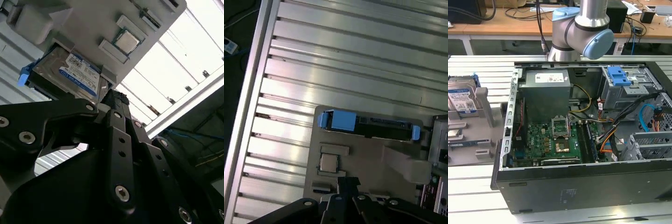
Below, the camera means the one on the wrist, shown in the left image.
[request] Which is farther out, the disk near x=77, y=72 or the chip near x=125, y=41?
[A] the disk
[B] the chip
[reply] B
[request] What's the distance to the holder near x=94, y=23 from the camera position?
[A] 30.7 cm
[B] 14.0 cm
[reply] A
[request] What does the chip near x=125, y=41 measure across?
[A] 15.3 cm
[B] 3.3 cm
[C] 7.1 cm
[reply] B
[request] Between the holder near x=94, y=23 and the chip near x=125, y=41, what's the distance?
[A] 2.4 cm
[B] 3.7 cm
[C] 5.9 cm
[reply] C
